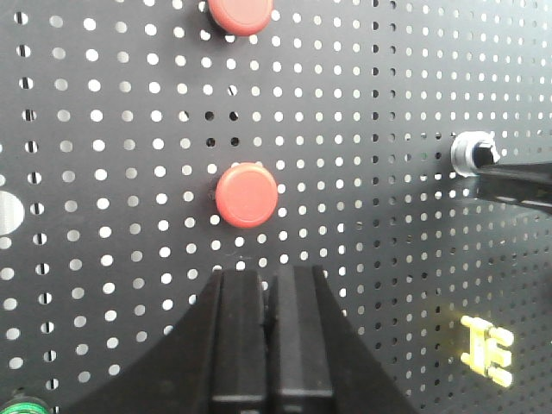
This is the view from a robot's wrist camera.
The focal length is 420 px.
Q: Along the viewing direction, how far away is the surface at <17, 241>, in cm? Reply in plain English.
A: The surface at <17, 241> lies at roughly 22.1 centimetres from the camera.
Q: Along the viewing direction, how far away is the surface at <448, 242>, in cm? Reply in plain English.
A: The surface at <448, 242> lies at roughly 36.2 centimetres from the camera.
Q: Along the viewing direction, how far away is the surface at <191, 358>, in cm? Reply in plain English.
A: The surface at <191, 358> lies at roughly 7.3 centimetres from the camera.
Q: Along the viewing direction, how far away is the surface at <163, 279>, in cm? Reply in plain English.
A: The surface at <163, 279> lies at roughly 25.6 centimetres from the camera.
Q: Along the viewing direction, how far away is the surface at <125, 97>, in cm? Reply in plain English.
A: The surface at <125, 97> lies at roughly 23.7 centimetres from the camera.
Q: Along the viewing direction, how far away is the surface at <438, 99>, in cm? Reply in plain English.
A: The surface at <438, 99> lies at roughly 33.9 centimetres from the camera.
